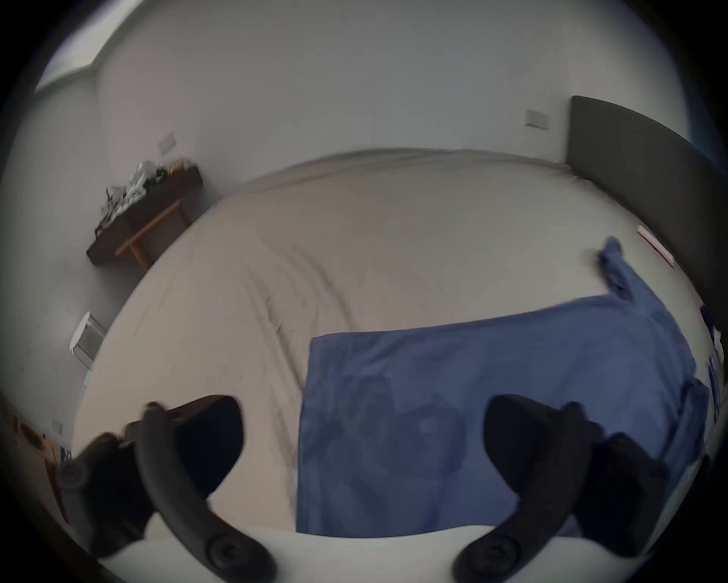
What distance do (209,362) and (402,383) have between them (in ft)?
0.813

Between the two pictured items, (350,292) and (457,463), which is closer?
(457,463)

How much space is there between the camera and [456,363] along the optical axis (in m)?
0.197

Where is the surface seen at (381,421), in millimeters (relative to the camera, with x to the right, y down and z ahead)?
(15, 115, 168)

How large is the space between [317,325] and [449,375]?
0.520 ft

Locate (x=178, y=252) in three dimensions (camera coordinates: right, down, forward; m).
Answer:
(-0.606, -0.130, 0.525)

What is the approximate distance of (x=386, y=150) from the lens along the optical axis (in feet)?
2.937

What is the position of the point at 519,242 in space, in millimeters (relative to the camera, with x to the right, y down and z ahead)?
(280, -90, 318)

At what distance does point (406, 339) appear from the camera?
226mm

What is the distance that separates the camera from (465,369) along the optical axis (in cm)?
19.0

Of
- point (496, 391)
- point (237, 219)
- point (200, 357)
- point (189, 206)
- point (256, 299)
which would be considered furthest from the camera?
point (189, 206)

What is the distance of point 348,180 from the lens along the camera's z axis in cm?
64.8

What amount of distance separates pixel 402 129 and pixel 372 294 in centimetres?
100.4

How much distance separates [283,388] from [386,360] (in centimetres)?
11.3

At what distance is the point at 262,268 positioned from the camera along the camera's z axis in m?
0.357

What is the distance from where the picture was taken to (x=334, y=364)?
0.706ft

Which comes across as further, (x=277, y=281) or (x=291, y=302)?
(x=277, y=281)

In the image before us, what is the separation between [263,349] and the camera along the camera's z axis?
239 millimetres

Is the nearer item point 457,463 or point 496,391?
point 457,463

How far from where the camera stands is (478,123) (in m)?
0.778

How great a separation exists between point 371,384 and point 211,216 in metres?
0.894

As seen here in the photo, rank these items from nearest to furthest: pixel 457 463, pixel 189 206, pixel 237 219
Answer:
pixel 457 463
pixel 237 219
pixel 189 206

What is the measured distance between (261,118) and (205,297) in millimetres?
1031
